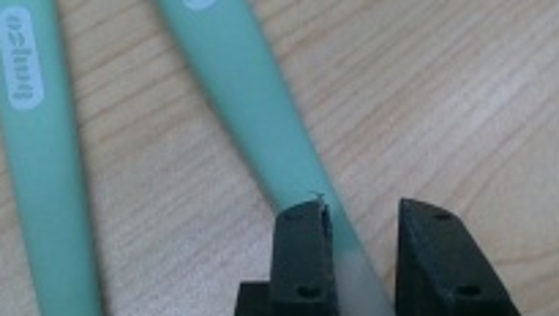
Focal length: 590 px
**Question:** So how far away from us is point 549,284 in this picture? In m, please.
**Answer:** That's 0.113 m.

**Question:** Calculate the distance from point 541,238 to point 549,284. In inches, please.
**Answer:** Around 0.4 in, point to point.

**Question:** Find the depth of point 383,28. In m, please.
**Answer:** It's about 0.135 m away.

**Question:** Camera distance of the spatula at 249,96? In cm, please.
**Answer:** About 12.3 cm.

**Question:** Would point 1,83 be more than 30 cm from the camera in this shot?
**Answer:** No.

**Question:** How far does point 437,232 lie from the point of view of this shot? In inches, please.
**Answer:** Somewhere near 3.3 in.

